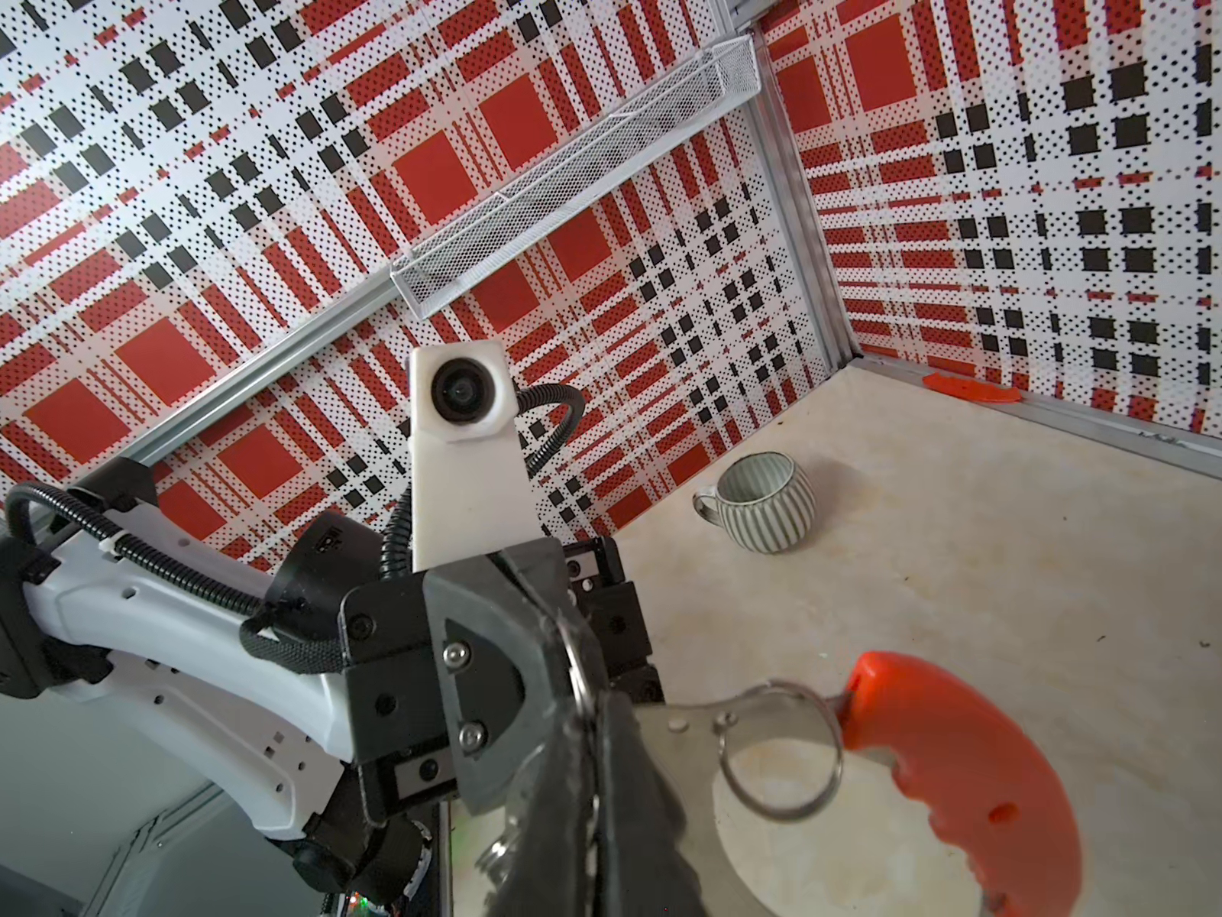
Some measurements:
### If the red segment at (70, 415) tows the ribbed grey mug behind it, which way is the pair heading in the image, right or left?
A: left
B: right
A: left

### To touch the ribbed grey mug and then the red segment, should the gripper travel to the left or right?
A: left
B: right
A: left

